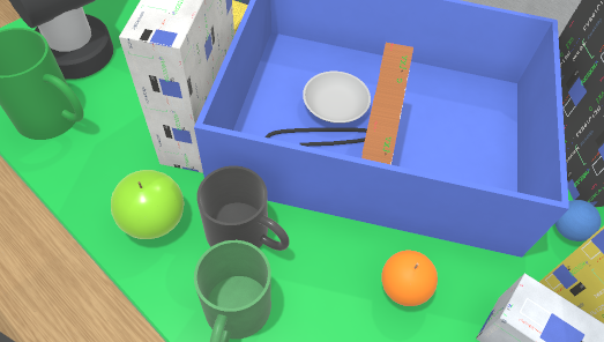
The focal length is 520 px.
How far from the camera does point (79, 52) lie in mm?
726

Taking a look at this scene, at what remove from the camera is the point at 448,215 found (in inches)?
22.97

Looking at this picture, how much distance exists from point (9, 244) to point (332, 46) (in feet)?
4.102

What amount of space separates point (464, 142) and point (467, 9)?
0.179 meters

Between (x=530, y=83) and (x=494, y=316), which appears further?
(x=530, y=83)

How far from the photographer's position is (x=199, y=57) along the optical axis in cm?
55.4

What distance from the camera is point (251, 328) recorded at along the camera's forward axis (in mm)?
536

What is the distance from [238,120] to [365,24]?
23.5 cm

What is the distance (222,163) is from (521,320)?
1.184 ft

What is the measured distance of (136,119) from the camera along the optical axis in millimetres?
711

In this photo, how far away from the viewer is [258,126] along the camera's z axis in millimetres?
711

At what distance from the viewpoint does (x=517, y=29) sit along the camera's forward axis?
706 mm

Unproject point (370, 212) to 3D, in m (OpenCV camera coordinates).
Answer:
(0.082, 0.049, 0.616)

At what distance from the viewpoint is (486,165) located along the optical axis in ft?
2.272

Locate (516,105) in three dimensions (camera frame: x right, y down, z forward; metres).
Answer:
(0.317, -0.096, 0.756)
